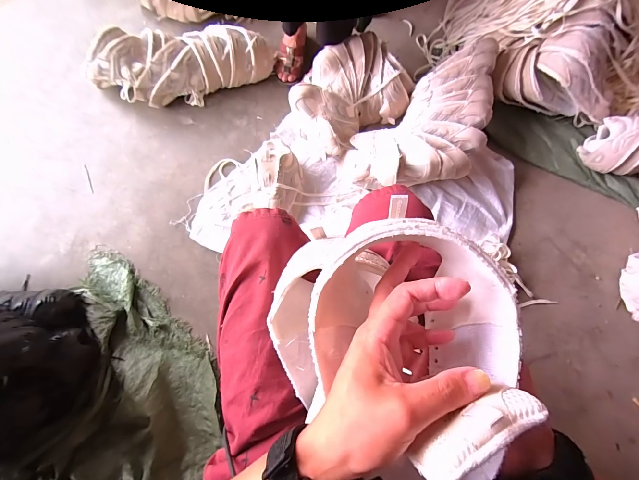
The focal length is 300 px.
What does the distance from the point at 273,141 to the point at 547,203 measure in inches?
31.75

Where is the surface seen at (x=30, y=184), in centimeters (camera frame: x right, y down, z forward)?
(-86.5, -16.4, 88.5)

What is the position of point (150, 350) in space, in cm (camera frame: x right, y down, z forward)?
(-44.6, 29.1, 78.2)

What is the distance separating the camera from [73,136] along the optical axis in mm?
919

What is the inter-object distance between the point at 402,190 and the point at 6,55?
1.457 meters

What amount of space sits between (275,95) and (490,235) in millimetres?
771

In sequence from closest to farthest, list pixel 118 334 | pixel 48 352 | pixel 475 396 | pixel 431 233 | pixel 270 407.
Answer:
pixel 475 396
pixel 431 233
pixel 270 407
pixel 48 352
pixel 118 334

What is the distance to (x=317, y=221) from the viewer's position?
84.6 centimetres

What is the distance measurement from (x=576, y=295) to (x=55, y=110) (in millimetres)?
1646

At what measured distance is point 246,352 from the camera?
1.144 ft

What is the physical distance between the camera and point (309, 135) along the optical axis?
2.650 feet

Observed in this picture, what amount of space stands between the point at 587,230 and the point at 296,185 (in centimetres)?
83.1

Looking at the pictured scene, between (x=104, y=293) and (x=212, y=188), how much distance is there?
0.409 metres

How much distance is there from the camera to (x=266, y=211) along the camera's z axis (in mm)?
398

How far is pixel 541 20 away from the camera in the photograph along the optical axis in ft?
2.337

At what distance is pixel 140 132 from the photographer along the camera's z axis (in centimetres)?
93.3

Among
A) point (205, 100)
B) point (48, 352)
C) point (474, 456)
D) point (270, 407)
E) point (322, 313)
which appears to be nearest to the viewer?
point (474, 456)

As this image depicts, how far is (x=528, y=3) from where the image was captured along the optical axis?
719 mm

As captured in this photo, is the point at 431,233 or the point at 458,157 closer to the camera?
the point at 431,233

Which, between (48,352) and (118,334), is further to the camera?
(118,334)

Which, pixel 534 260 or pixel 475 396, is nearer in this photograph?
pixel 475 396

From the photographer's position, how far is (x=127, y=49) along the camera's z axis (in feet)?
2.635

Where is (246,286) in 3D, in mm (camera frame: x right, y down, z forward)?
(-89, 58, 364)
